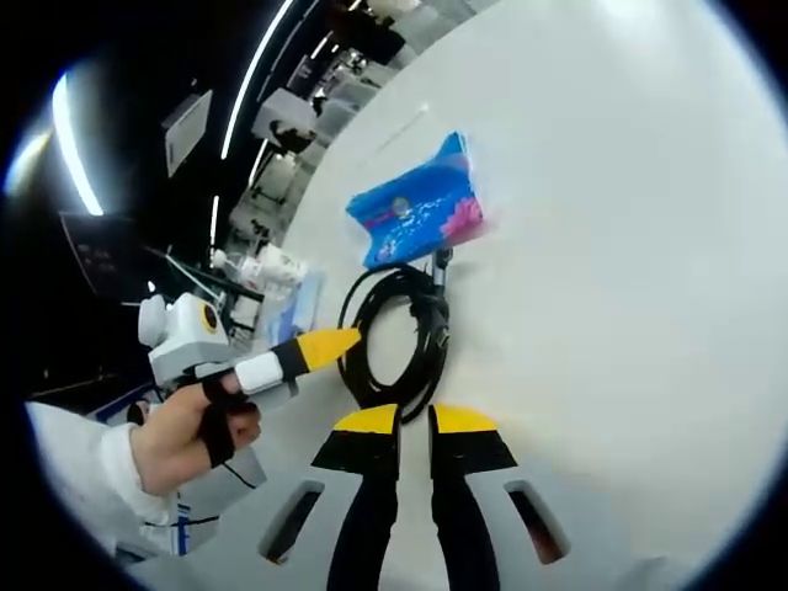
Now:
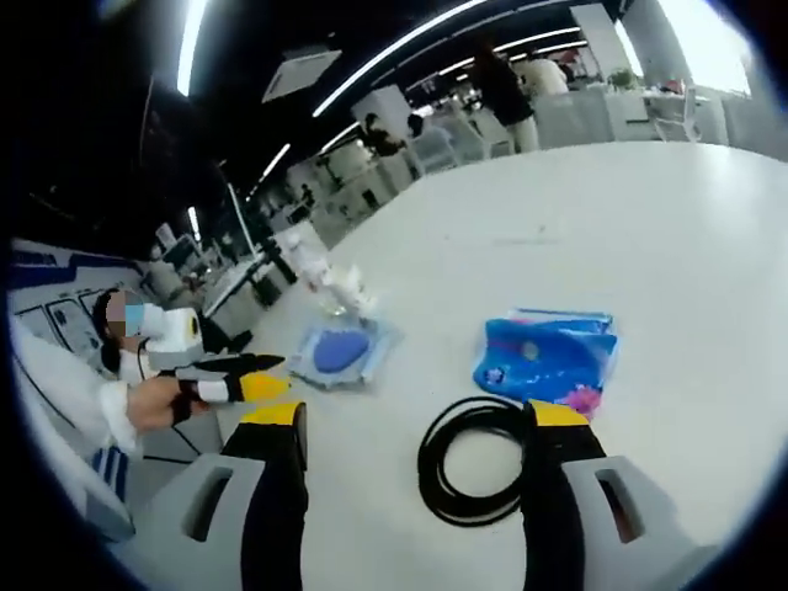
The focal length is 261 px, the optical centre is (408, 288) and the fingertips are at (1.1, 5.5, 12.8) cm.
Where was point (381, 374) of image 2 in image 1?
[317, 318]
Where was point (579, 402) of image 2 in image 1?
[460, 220]
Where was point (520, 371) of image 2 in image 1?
[401, 231]
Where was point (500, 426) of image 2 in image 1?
[402, 292]
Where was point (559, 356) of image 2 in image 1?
[427, 192]
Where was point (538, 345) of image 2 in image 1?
[405, 196]
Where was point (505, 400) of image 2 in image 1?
[395, 265]
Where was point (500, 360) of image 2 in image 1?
[383, 235]
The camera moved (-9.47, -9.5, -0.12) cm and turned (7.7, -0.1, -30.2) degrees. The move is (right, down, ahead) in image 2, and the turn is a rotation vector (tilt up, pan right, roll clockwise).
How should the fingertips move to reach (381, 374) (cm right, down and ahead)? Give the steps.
In image 1: (317, 318)
Lens distortion: small
Corrected for the turn = (317, 318) rotated by (-7.7, 0.1, 30.2) degrees = (305, 302)
Disparity in x = 305 - 381 = -76 px
Pixels from centre = 305 - 408 = -103 px
Depth = (focal length * move right - pixels from centre * move ahead) / disparity = (261 * (-9.47) - (-103) * (-0.12)) / (-76) = (-2471.67 - 12.36) / (-76) = -2484.03 / (-76) = 32.7 cm
Right of the camera ≈ -3.5 cm
Down from the camera ≈ 11.3 cm
Offset = (right, down, depth) - fingertips = (-3.5, 11.3, 32.7) - (1.1, 5.5, 12.8) = (-4.6, 5.8, 19.9) cm
Would the fingertips close on that exact spot? no
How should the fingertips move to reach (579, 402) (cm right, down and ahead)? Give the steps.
In image 1: (460, 220)
Lens distortion: too large to triangulate
Depth ≈ 16.7 cm
Right of the camera ≈ 14.2 cm
Down from the camera ≈ 9.4 cm
Offset = (right, down, depth) - fingertips = (14.2, 9.4, 16.7) - (1.1, 5.5, 12.8) = (13.1, 3.9, 3.9) cm
Would the fingertips close on that exact spot? no
